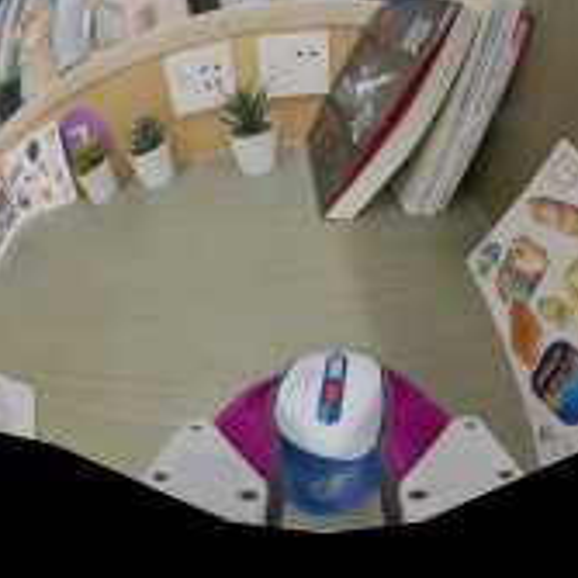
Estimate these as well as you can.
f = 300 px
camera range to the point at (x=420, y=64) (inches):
6.2
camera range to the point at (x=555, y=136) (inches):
5.5
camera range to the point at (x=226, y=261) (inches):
11.1
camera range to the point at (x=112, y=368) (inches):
9.0
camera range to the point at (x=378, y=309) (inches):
9.2
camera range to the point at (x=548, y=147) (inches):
6.0
